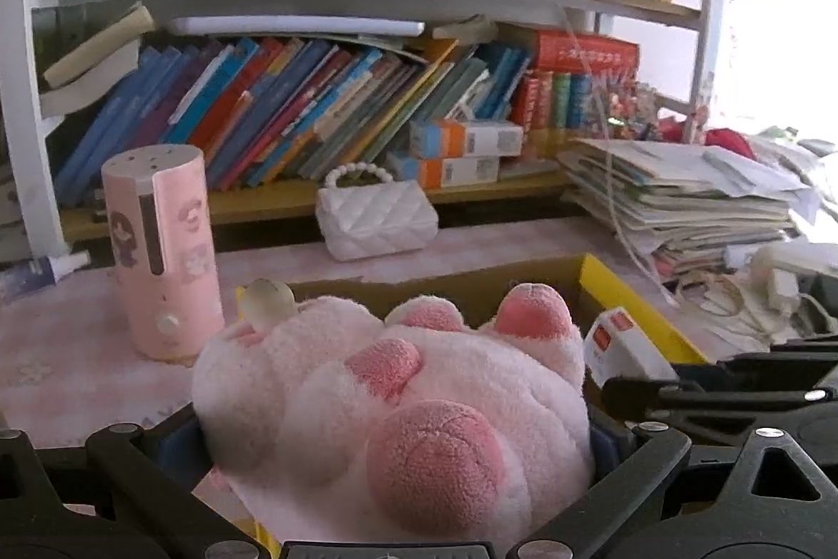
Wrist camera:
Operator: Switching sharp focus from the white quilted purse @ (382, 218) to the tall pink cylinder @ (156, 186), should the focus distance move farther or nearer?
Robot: nearer
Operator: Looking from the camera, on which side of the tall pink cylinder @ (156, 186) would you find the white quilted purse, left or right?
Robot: right
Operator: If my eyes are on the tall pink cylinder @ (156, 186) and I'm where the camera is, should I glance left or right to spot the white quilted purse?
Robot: right
